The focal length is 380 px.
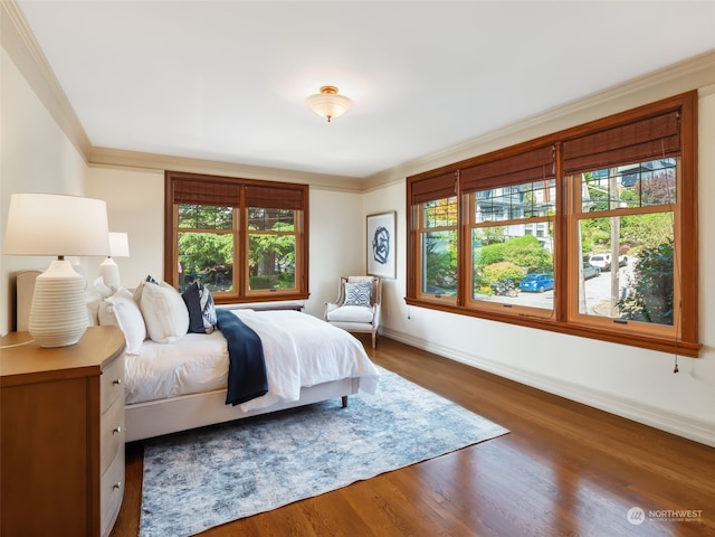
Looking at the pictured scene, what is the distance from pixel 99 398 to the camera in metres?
1.48

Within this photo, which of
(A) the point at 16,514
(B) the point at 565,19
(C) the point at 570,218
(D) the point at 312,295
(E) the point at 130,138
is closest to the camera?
(A) the point at 16,514

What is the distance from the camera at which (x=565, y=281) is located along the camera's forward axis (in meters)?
3.39

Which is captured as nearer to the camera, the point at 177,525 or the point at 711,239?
the point at 177,525

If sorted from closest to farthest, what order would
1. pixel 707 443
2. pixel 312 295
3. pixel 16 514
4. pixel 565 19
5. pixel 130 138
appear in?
1. pixel 16 514
2. pixel 565 19
3. pixel 707 443
4. pixel 130 138
5. pixel 312 295

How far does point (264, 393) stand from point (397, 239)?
3.39m

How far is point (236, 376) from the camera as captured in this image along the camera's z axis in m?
2.53

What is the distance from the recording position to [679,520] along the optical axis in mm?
1803

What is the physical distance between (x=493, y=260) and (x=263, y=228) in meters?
3.23

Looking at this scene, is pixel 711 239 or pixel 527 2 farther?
pixel 711 239

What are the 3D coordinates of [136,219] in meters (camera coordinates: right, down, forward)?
(-2.74, -0.60, 4.67)

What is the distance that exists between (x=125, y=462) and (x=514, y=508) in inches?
88.2

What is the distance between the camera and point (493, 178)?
4023mm

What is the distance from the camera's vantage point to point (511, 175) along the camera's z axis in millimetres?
3834

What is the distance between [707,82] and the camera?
8.18ft

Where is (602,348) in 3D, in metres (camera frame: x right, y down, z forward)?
(2.00, 0.65, 3.07)

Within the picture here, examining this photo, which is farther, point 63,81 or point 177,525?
point 63,81

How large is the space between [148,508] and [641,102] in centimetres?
411

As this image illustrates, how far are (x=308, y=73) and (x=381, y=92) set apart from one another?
2.01ft

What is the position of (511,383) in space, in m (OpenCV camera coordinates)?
(1.52, 1.13, 3.71)

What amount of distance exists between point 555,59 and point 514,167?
1384mm

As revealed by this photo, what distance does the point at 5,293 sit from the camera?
6.46ft

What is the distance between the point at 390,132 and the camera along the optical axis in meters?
3.93
